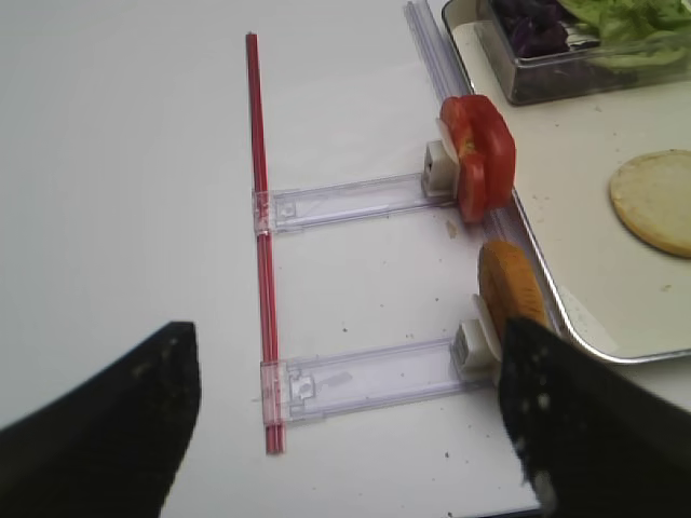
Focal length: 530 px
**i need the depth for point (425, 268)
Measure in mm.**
Its depth is about 372 millimetres.

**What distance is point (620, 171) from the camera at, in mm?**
Approximately 393 millimetres.

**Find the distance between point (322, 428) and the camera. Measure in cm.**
I'd estimate 31.8 centimetres.

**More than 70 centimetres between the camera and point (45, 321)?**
no

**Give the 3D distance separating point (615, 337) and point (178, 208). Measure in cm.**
Roughly 32.3 centimetres.

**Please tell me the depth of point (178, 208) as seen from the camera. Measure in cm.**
Depth: 41.7 centimetres.

